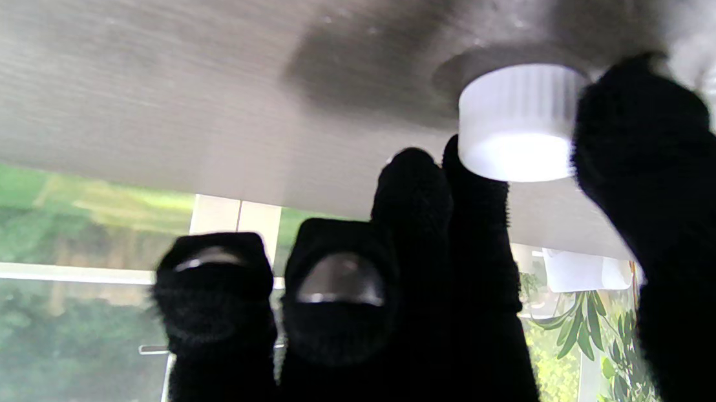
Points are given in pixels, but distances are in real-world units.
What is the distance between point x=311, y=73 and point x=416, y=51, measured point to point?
2.6 centimetres

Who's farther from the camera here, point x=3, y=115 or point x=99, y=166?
Point x=99, y=166

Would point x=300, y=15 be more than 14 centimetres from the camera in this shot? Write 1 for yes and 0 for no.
0

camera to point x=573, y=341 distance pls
58.7 centimetres

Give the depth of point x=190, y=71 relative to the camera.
9.0 centimetres

